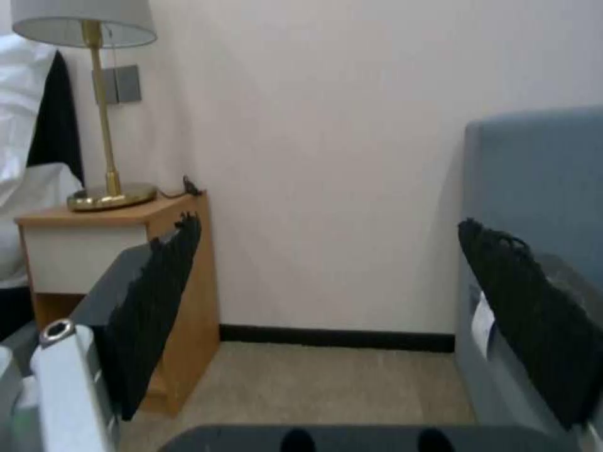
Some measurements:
<question>need distance the surface at x=242, y=284 to the surface at x=247, y=145
Report lengths in m.</question>
<answer>0.375</answer>
<question>how far away is the surface at x=343, y=302 from the surface at x=164, y=166
Report lengths in m.</question>
<answer>0.737</answer>
<question>So how far away from us is the surface at x=343, y=302 in this picture (m)?</question>
<answer>1.066</answer>
<question>How far is the surface at x=22, y=201 from where the picture was taken (m)?</question>
<answer>0.905</answer>
